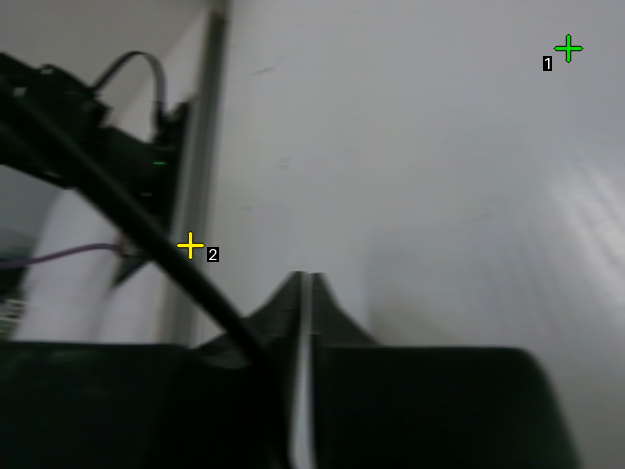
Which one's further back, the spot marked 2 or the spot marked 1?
spot marked 2
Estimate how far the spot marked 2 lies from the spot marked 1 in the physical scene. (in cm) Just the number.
26.8
